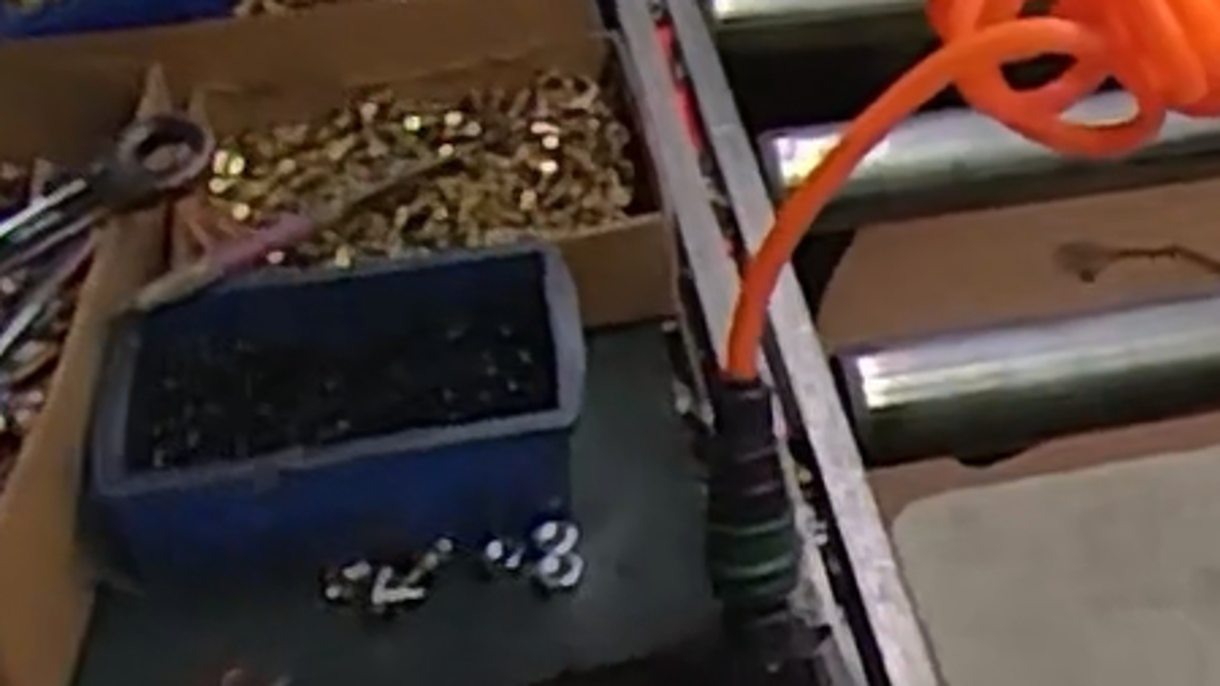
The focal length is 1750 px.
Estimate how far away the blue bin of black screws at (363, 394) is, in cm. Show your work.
Endpoints: (89, 436), (586, 384)
Physical size ~ 15.8 cm
Size in the image = sqrt((586 - 89)**2 + (436 - 384)**2) = 500 px
Distance from the camera = focal length * physical size / size in the image = 1750 * 15.8 / 500 = 55.3 cm
